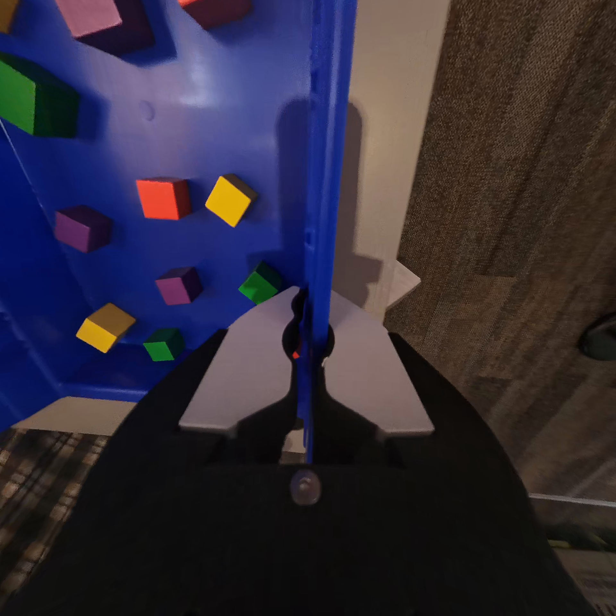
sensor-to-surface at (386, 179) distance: 6.1 inches
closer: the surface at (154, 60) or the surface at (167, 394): The surface at (167, 394)
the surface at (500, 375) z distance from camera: 46.5 inches
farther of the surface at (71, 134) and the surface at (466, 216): The surface at (466, 216)
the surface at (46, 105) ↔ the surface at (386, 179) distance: 7.0 inches
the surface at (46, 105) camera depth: 4.9 inches
